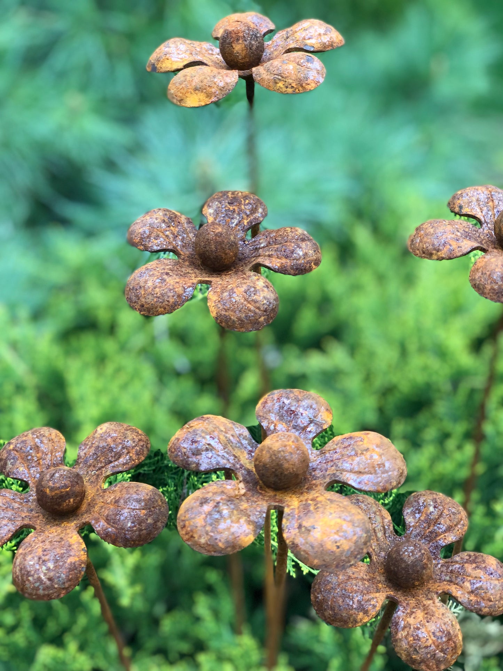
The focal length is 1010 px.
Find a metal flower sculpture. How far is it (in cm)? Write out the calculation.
Pixel: (283, 480)
Opposite edges: (170, 458), (400, 484)
Span in the image = √((400 - 170)² + (484 - 458)²) = 231 px
Physical span ≈ 10.3 cm
Depth = focal length · physical span / span in the image = 1010 · 10.3 / 231 = 45.0 cm
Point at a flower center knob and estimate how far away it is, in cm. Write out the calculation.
Pixel: (281, 461)
Opposite edges: (268, 486), (295, 434)
Span in the image = √((295 - 268)² + (486 - 434)²) = 59 px
Physical span ≈ 2.6 cm
Depth = focal length · physical span / span in the image = 1010 · 2.6 / 59 = 44.5 cm
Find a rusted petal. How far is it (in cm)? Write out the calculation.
Pixel: (361, 462)
Opposite edges: (314, 458), (406, 468)
Span in the image = √((406 - 314)² + (468 - 458)²) = 93 px
Physical span ≈ 4.2 cm
Depth = focal length · physical span / span in the image = 1010 · 4.2 / 93 = 45.6 cm
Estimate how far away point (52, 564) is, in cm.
44.0
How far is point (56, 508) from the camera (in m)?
0.463
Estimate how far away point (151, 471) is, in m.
0.588
